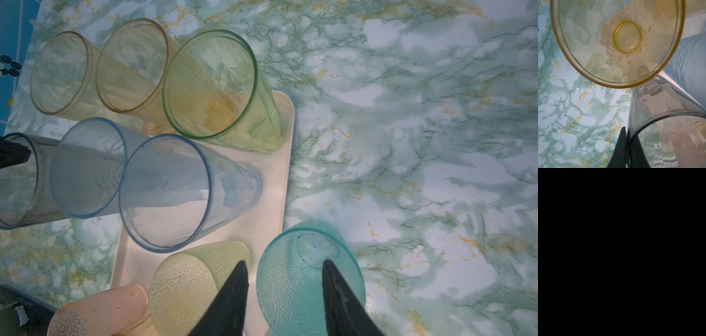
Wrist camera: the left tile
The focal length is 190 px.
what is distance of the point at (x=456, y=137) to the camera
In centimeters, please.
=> Depth: 23cm.
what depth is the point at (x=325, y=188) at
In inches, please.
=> It's about 10in away.
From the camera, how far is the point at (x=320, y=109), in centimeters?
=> Looks like 27cm.
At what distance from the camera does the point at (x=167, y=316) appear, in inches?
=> Close to 7in.
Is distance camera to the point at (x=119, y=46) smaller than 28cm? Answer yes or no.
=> yes
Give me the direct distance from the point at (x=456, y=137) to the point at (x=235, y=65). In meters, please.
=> Estimated: 0.26m.
